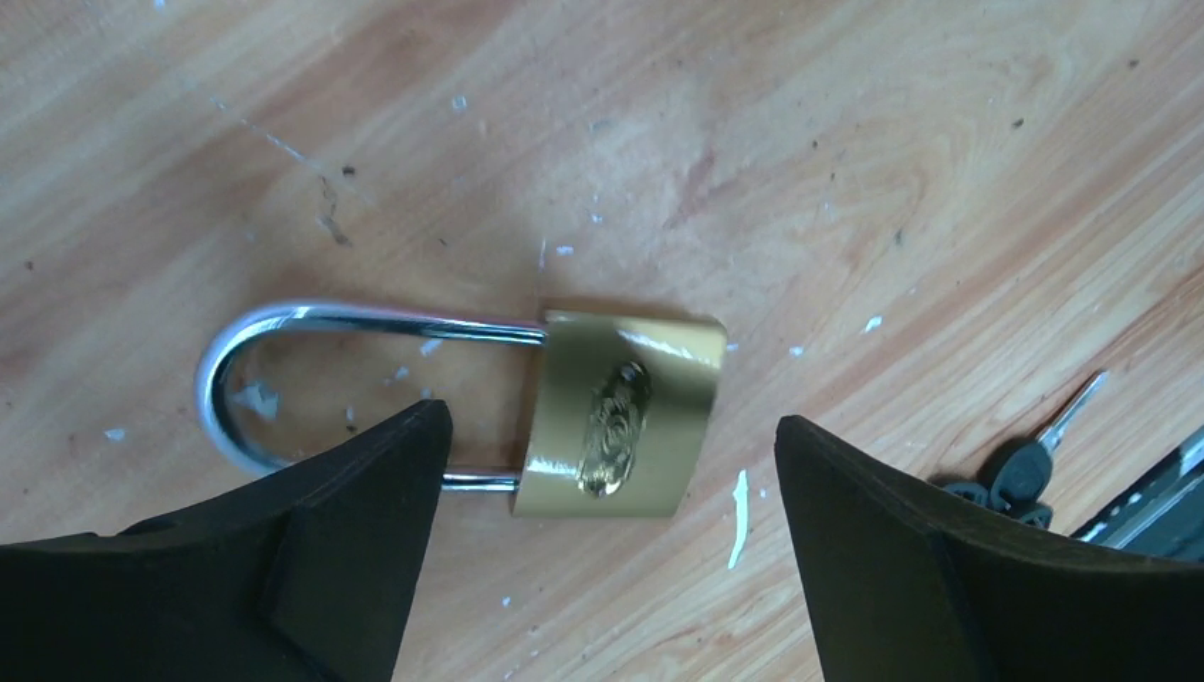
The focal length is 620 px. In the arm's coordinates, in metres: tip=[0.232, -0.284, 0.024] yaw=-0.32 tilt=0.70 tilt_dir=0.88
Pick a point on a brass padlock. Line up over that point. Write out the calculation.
Brass padlock: pixel (629, 375)
Going straight down, the gripper lands at: (604, 417)
Offset right in the picture ~ 0.006 m
Offset up in the picture ~ 0.009 m
Picture right, in the arm's axes = (cos(yaw), sin(yaw)) = (cos(-0.32), sin(-0.32)) = (0.949, -0.315)
Picture up, in the arm's axes = (-sin(yaw), cos(yaw)) = (0.315, 0.949)
Move = offset right * picture right + offset up * picture up = 0.006 * (0.949, -0.315) + 0.009 * (0.315, 0.949) = (0.009, 0.007) m
New position = tip + move = (0.232, -0.284) + (0.009, 0.007) = (0.241, -0.277) m
Distance to move = sqrt(0.009**2 + 0.007**2) = 0.011 m
Lined up to begin with (within 0.02 m)? 0.011 < 0.02, so yes
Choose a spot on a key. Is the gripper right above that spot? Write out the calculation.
Key: pixel (1017, 472)
Going straight down, the gripper lands at: (604, 417)
Offset right in the picture ~ 0.151 m
Offset up in the picture ~ -0.036 m
Picture right, in the arm's axes = (cos(yaw), sin(yaw)) = (cos(-0.32), sin(-0.32)) = (0.949, -0.315)
Picture up, in the arm's axes = (-sin(yaw), cos(yaw)) = (0.315, 0.949)
Move = offset right * picture right + offset up * picture up = 0.151 * (0.949, -0.315) + (-0.036) * (0.315, 0.949) = (0.132, -0.082) m
New position = tip + move = (0.232, -0.284) + (0.132, -0.082) = (0.364, -0.366) m
Distance to move = sqrt(0.132**2 + (-0.082)**2) = 0.155 m
Lined up (within 0.02 m)? 0.155 >= 0.02, so no
